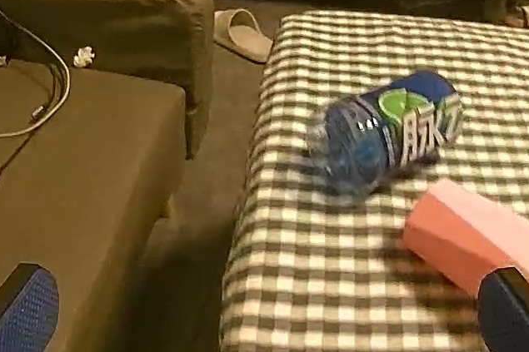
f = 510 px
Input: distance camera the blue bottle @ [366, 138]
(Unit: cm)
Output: The blue bottle @ [366, 138] sits 34 cm from the camera.
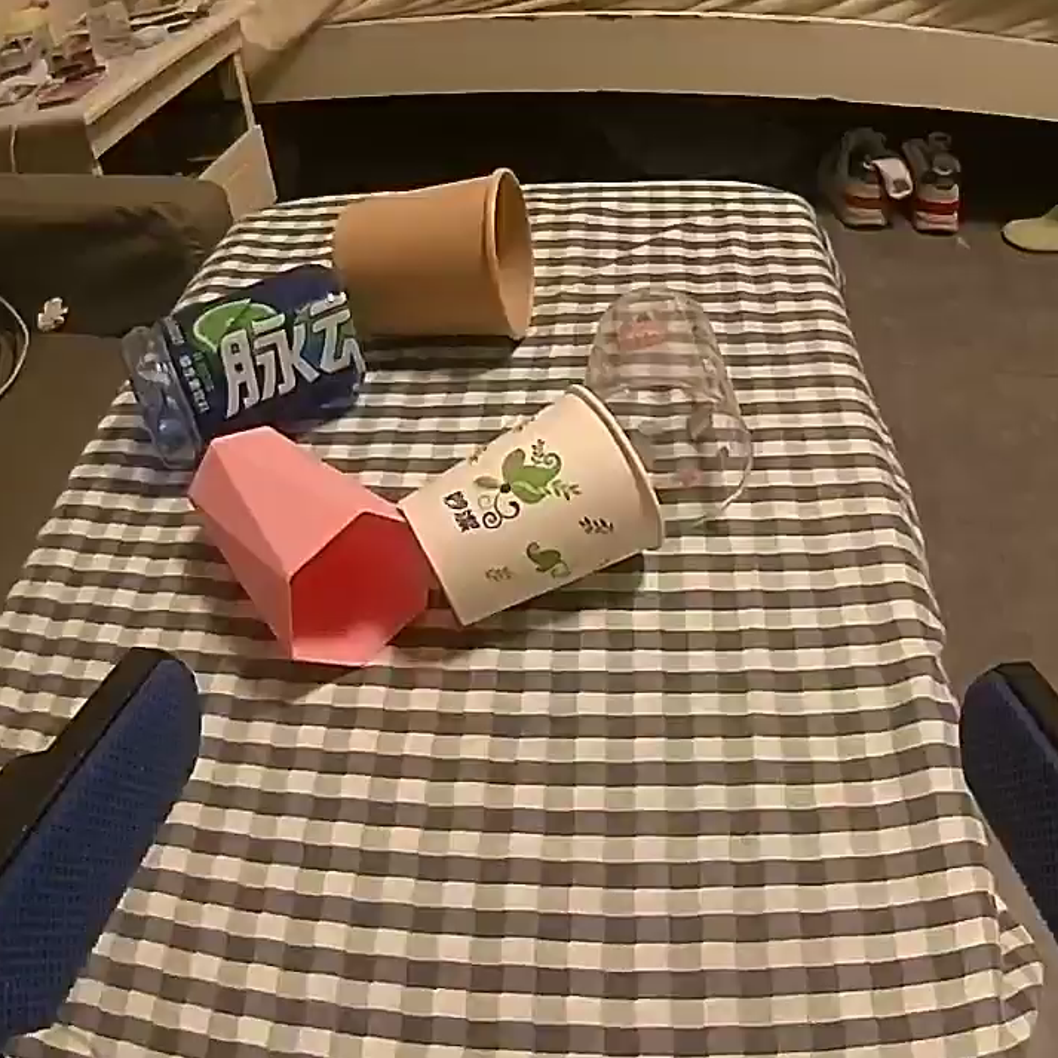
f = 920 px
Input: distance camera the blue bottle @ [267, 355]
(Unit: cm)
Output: The blue bottle @ [267, 355] sits 40 cm from the camera.
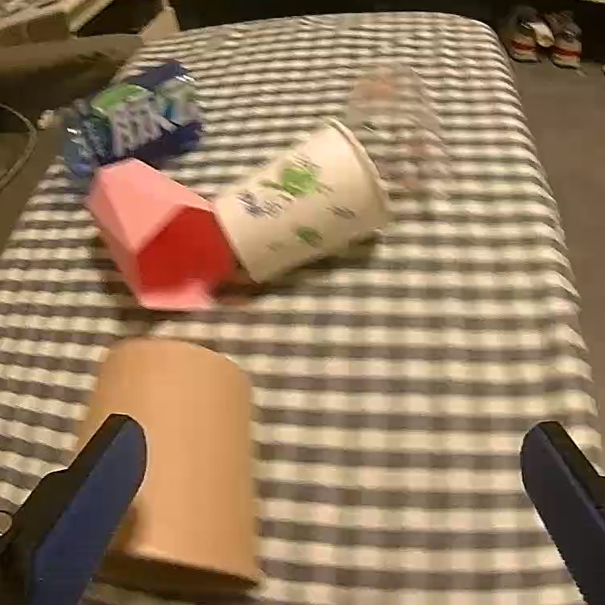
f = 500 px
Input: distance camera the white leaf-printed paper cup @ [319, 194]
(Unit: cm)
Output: The white leaf-printed paper cup @ [319, 194] sits 25 cm from the camera.
